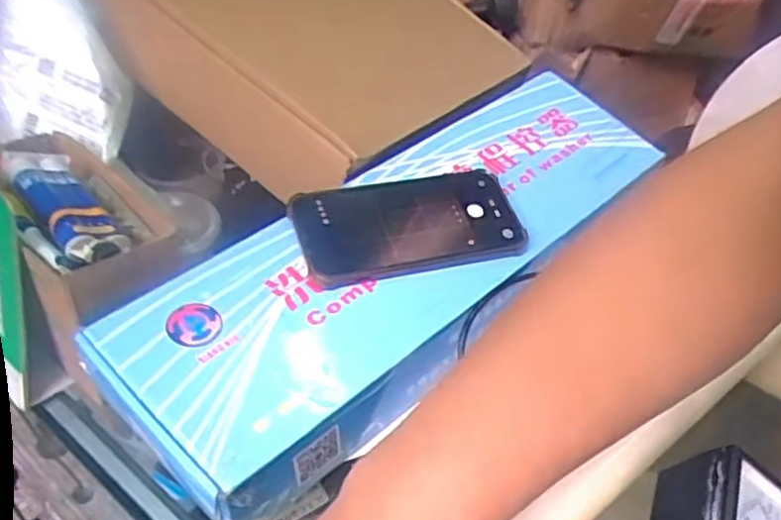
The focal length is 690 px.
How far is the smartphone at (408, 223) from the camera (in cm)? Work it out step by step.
Opposite edges: (300, 245), (511, 204)
Actual size across the view ≈ 15.6 cm
Apparent size = sqrt((511 - 300)^2 + (245 - 204)^2) = 215 px
Depth = focal length * actual size / apparent size = 690 * 15.6 / 215 = 50.1 cm
